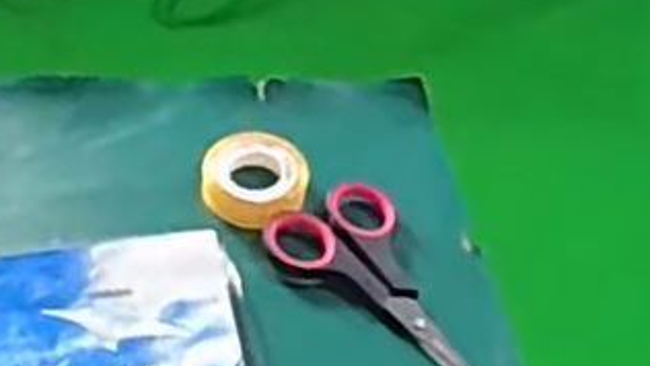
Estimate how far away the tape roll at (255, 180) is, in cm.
54.7
